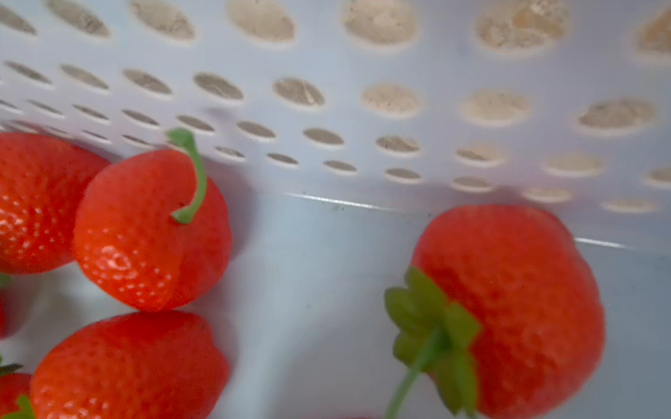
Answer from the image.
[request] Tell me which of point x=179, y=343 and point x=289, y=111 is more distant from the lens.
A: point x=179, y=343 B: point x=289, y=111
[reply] A
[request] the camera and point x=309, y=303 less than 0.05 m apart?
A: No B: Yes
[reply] A
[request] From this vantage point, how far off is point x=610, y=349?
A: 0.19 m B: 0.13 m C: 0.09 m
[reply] C
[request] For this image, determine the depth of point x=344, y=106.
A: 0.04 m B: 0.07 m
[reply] B
